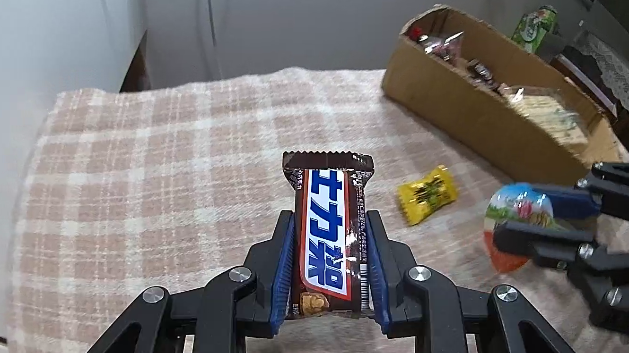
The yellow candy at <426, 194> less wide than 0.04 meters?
Yes.

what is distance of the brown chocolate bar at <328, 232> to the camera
0.104 meters.

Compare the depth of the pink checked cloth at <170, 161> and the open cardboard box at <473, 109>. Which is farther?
The open cardboard box.

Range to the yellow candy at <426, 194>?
0.188 meters.

